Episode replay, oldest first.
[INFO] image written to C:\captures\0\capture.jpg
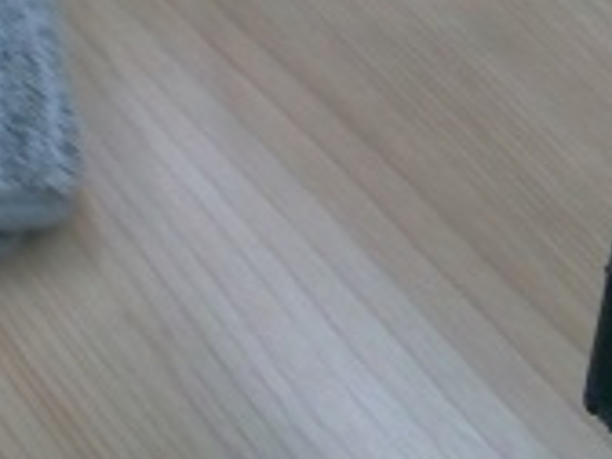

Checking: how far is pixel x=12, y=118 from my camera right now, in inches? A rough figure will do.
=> Around 6 in.
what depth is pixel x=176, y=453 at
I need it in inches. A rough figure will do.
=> 7 in from the camera.
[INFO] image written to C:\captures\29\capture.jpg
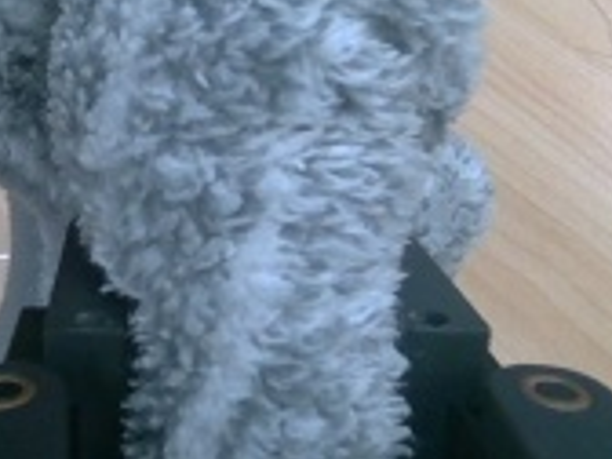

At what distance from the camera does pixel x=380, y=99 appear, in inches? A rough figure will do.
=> It's 3 in away.
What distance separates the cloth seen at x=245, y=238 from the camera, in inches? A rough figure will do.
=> Looks like 3 in.
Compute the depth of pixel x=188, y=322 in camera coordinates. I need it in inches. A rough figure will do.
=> About 3 in.
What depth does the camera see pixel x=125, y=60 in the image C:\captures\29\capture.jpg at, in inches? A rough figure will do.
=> 3 in or so.
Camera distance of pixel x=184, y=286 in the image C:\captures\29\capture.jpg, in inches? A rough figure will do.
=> Close to 3 in.
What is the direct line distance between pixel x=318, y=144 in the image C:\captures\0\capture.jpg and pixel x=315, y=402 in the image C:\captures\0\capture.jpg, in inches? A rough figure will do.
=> About 3 in, straight-line.
